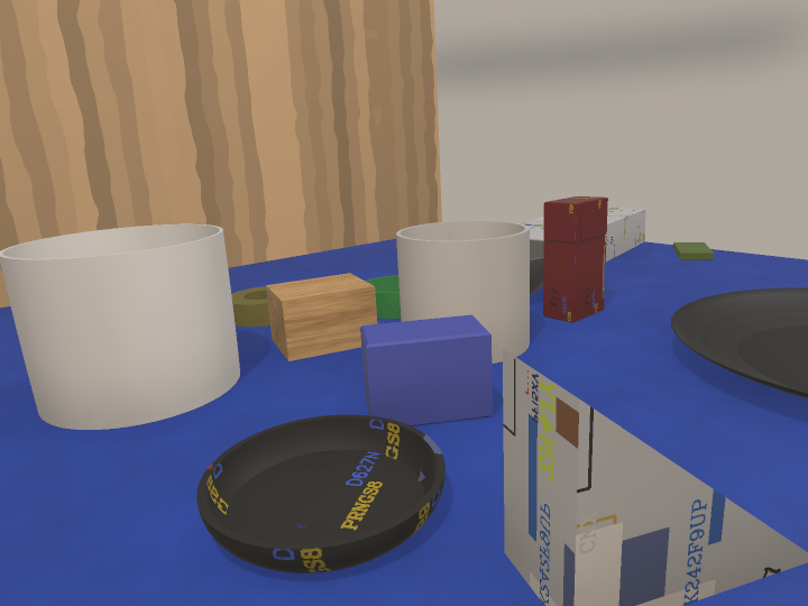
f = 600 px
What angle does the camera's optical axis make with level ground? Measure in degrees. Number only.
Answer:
15
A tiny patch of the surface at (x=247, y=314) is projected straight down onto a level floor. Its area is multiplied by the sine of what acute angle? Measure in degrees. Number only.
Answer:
0
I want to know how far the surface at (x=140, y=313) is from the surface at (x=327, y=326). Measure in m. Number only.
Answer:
0.13
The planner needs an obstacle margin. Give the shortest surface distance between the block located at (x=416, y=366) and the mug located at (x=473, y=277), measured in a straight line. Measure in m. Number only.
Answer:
0.04
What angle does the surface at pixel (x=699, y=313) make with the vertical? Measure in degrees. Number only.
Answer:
63
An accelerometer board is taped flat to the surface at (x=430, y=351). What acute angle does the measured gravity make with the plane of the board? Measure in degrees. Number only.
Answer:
0
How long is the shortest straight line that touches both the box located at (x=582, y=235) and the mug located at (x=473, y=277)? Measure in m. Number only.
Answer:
0.04
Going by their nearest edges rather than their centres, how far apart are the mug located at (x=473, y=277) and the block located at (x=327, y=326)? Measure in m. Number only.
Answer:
0.02
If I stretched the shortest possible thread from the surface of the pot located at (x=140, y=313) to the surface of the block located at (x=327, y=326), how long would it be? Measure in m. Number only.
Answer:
0.03
